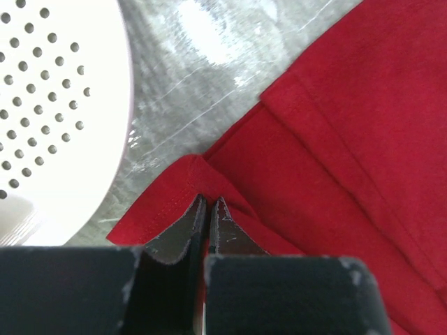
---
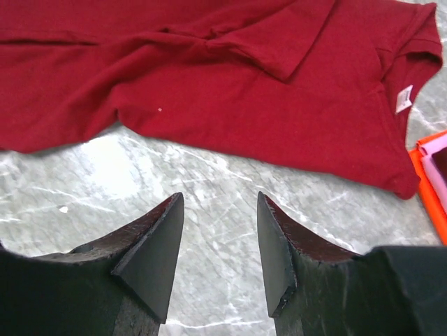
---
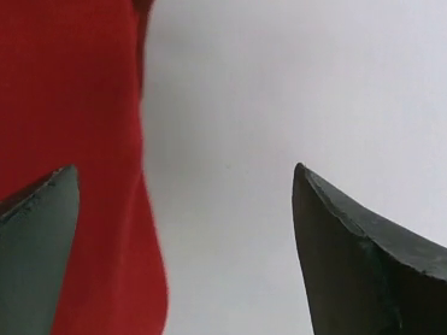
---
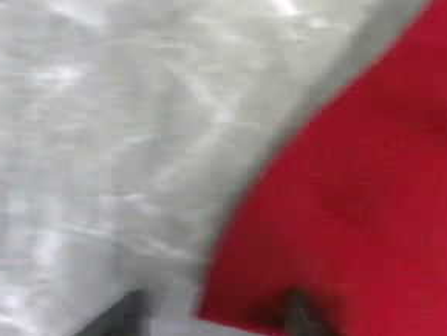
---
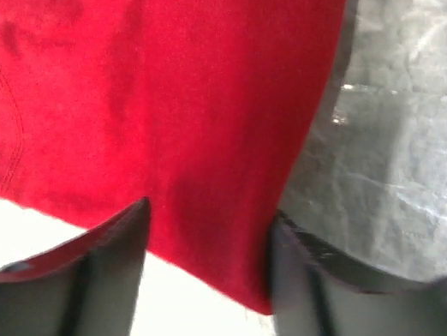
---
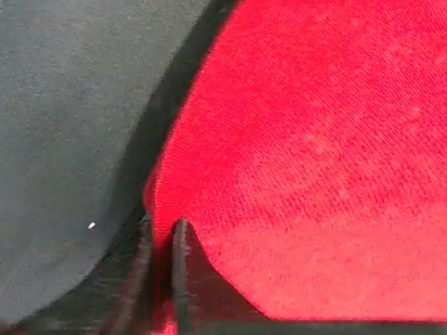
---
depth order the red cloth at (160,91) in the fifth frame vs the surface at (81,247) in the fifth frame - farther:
the red cloth at (160,91) in the fifth frame
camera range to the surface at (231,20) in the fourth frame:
4.9 inches
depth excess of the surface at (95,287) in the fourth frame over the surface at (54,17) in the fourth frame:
0.9 inches
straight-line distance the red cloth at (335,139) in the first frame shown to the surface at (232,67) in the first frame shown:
3.1 inches
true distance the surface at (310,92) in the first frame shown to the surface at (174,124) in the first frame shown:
3.4 inches
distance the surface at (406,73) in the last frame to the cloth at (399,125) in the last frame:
0.6 inches
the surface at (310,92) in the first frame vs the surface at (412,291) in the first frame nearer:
the surface at (310,92) in the first frame
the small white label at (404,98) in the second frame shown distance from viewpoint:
12.3 inches
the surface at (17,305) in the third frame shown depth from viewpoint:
4.0 inches
